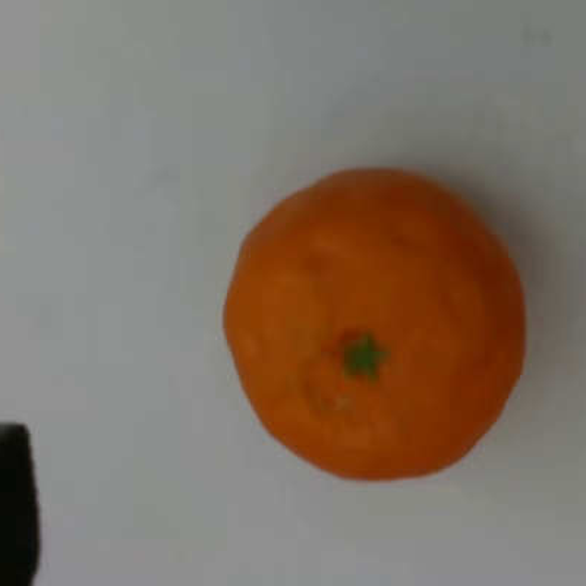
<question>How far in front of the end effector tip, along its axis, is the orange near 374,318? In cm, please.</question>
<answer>6.8 centimeters</answer>
